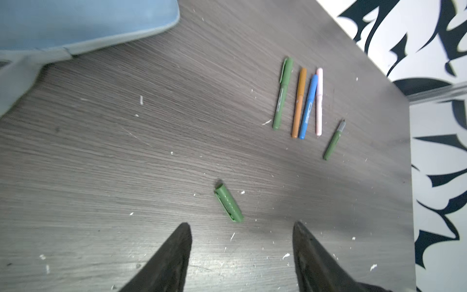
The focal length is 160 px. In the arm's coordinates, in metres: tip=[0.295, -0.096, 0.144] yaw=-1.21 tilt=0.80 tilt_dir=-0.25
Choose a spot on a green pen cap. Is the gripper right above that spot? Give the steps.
Green pen cap: at (222, 194)
Where the gripper would land: (186, 199)
Error right in the image ≈ 0.046 m
Error up in the image ≈ 0.003 m
Image right, in the arm's axes = (cos(yaw), sin(yaw)) = (cos(-1.21), sin(-1.21)) = (0.353, -0.936)
Image up, in the arm's axes = (-sin(yaw), cos(yaw)) = (0.936, 0.353)
Move = error right * image right + error up * image up = 0.046 * (0.353, -0.936) + 0.003 * (0.936, 0.353) = (0.019, -0.042) m
New position = tip + move = (0.295, -0.096) + (0.019, -0.042) = (0.314, -0.138) m
Distance to move = sqrt(0.019^2 + (-0.042)^2) = 0.046 m
Lined up (within 0.02 m)? 0.046 >= 0.02, so no
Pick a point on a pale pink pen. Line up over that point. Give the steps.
Pale pink pen: at (320, 69)
Where the gripper would land: (186, 199)
Error right in the image ≈ 0.277 m
Error up in the image ≈ 0.239 m
Image right, in the arm's axes = (cos(yaw), sin(yaw)) = (cos(-1.21), sin(-1.21)) = (0.353, -0.936)
Image up, in the arm's axes = (-sin(yaw), cos(yaw)) = (0.936, 0.353)
Move = error right * image right + error up * image up = 0.277 * (0.353, -0.936) + 0.239 * (0.936, 0.353) = (0.321, -0.175) m
New position = tip + move = (0.295, -0.096) + (0.321, -0.175) = (0.616, -0.271) m
Distance to move = sqrt(0.321^2 + (-0.175)^2) = 0.366 m
Already lined up (within 0.02 m)? 0.366 >= 0.02, so no
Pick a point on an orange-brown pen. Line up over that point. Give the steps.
Orange-brown pen: at (300, 90)
Where the gripper would land: (186, 199)
Error right in the image ≈ 0.211 m
Error up in the image ≈ 0.178 m
Image right, in the arm's axes = (cos(yaw), sin(yaw)) = (cos(-1.21), sin(-1.21)) = (0.353, -0.936)
Image up, in the arm's axes = (-sin(yaw), cos(yaw)) = (0.936, 0.353)
Move = error right * image right + error up * image up = 0.211 * (0.353, -0.936) + 0.178 * (0.936, 0.353) = (0.241, -0.135) m
New position = tip + move = (0.295, -0.096) + (0.241, -0.135) = (0.536, -0.231) m
Distance to move = sqrt(0.241^2 + (-0.135)^2) = 0.276 m
Already lined up (within 0.02 m)? 0.276 >= 0.02, so no
